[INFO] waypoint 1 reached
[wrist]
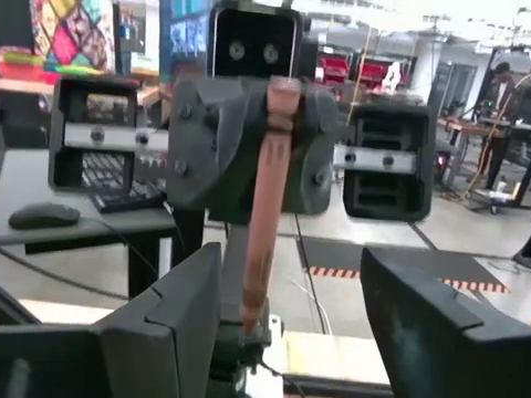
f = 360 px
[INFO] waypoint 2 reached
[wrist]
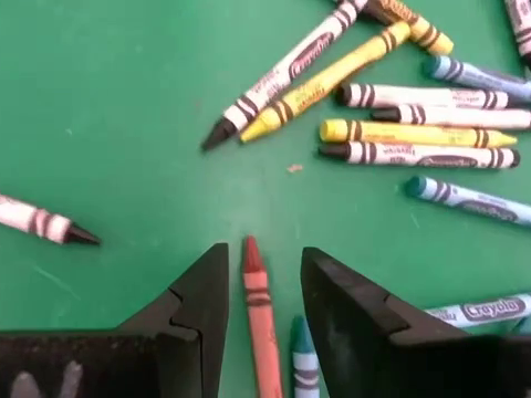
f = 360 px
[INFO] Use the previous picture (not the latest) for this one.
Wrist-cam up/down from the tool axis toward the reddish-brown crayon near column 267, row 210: up
